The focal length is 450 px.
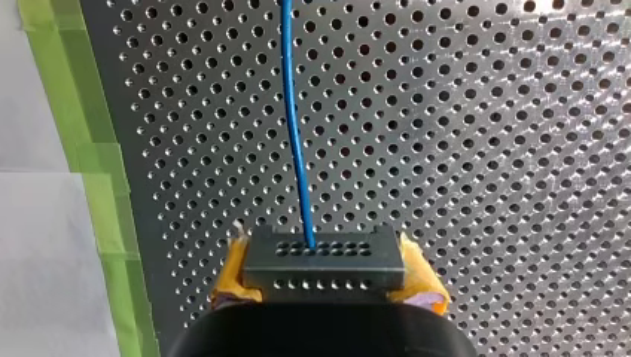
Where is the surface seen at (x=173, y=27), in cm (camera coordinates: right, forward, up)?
(-11.1, 34.8, 12.6)

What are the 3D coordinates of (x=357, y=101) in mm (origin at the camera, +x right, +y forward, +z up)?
(33, 360, 72)

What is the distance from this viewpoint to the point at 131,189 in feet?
1.318

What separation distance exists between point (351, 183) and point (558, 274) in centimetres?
20.7

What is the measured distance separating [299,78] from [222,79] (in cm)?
6.2

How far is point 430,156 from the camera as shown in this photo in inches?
14.73

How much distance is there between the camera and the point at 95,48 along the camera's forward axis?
0.357 meters

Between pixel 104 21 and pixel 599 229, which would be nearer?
pixel 104 21

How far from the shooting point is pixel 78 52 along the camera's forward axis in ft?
1.179

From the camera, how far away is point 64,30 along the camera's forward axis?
0.354 meters

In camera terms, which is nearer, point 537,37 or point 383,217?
point 537,37

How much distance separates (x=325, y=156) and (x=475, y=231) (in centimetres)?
14.9

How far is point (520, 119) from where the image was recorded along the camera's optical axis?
0.358 meters

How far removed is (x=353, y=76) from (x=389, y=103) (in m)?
0.036

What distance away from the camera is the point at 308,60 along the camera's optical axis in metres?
0.350

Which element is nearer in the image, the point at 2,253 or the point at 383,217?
the point at 383,217

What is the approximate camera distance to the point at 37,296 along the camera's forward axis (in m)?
0.464
